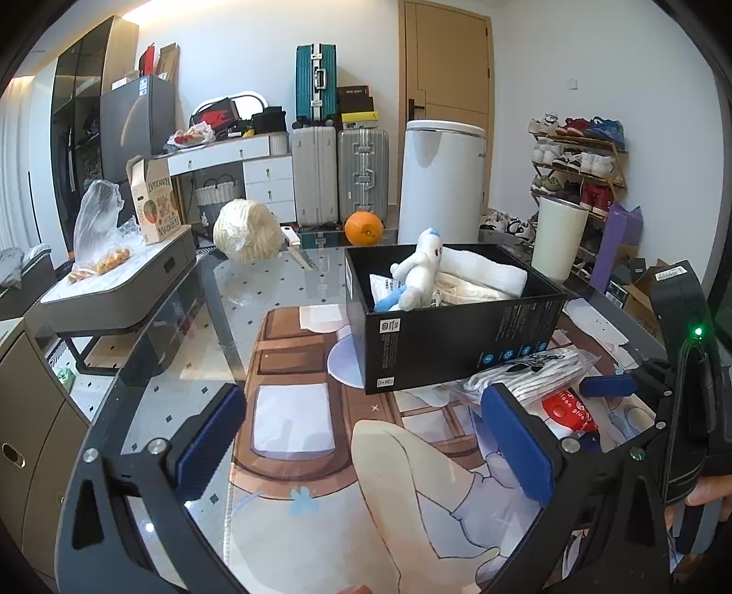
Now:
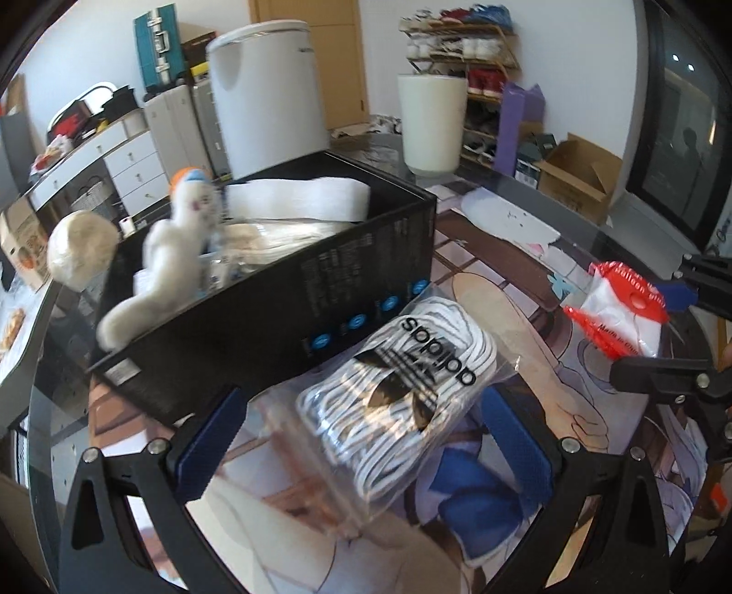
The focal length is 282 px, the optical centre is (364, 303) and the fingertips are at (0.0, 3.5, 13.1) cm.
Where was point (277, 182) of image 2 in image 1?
[481, 258]
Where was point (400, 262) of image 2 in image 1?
[540, 327]
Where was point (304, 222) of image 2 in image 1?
[490, 288]
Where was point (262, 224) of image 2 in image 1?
[463, 280]
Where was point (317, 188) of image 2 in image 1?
[505, 270]
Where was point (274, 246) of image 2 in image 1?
[468, 296]
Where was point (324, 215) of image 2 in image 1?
[504, 288]
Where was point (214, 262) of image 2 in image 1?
[434, 291]
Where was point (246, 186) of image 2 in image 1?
[459, 252]
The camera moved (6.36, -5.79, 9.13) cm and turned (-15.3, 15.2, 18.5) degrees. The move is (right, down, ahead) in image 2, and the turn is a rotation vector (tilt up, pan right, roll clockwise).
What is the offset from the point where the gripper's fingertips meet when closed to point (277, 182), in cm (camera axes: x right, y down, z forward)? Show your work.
Match in image 1: (481, 258)
Lens distortion: too large to triangulate
Depth by eye ≈ 14.7 cm
Right of the camera ≈ -5.1 cm
Down from the camera ≈ -7.1 cm
Offset = (right, down, depth) − fingertips = (-5.1, -7.1, 14.7) − (0.0, 3.5, 13.1) = (-5.1, -10.6, 1.6) cm
Would the fingertips close on that exact spot? no
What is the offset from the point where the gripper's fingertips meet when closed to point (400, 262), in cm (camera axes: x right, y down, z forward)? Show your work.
Match in image 1: (540, 327)
Lens distortion: too large to triangulate
Depth by eye ≈ 13.8 cm
Right of the camera = (x − centre x) × depth / focal length = (400 − 364) × 13.8 / 282 = 1.8 cm
Down from the camera = (y − centre y) × depth / focal length = (262 − 303) × 13.8 / 282 = -2.0 cm
Offset = (right, down, depth) − fingertips = (1.8, -2.0, 13.8) − (0.0, 3.5, 13.1) = (1.8, -5.5, 0.7) cm
Would the fingertips close on that exact spot? no
